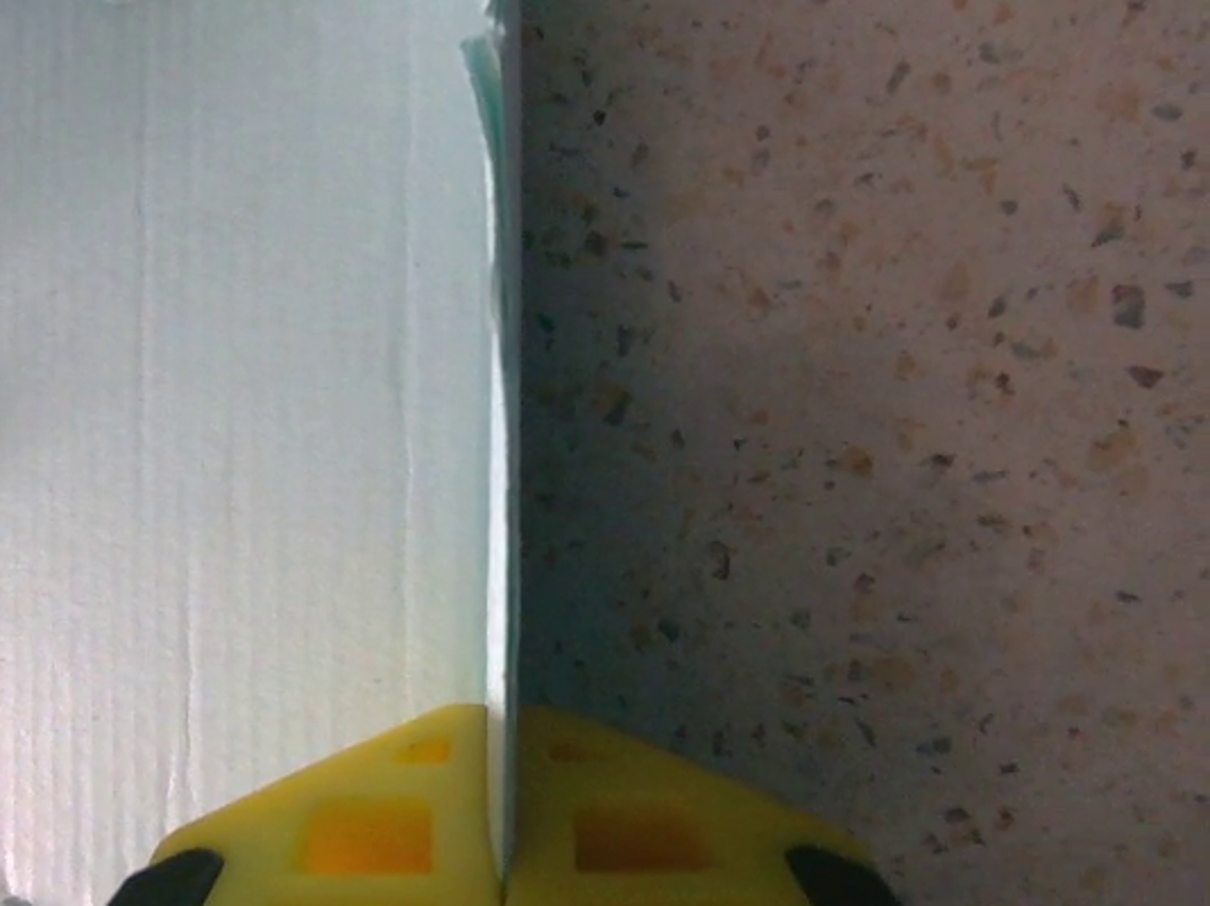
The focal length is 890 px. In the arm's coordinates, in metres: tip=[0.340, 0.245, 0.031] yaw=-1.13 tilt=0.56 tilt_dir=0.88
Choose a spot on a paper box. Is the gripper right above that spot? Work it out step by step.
Paper box: pixel (139, 204)
Spot straight below the gripper: (542, 700)
Offset right in the picture: about -0.057 m
Offset up in the picture: about 0.068 m
Picture right, in the arm's axes = (cos(yaw), sin(yaw)) = (cos(-1.13), sin(-1.13)) = (0.427, -0.904)
Picture up, in the arm's axes = (-sin(yaw), cos(yaw)) = (0.904, 0.427)
Move = offset right * picture right + offset up * picture up = -0.057 * (0.427, -0.904) + 0.068 * (0.904, 0.427) = (0.037, 0.081) m
New position = tip + move = (0.340, 0.245) + (0.037, 0.081) = (0.377, 0.326) m
Distance to move = sqrt(0.037^2 + 0.081^2) = 0.089 m
Lined up (within 0.02 m)? 0.089 >= 0.02, so no
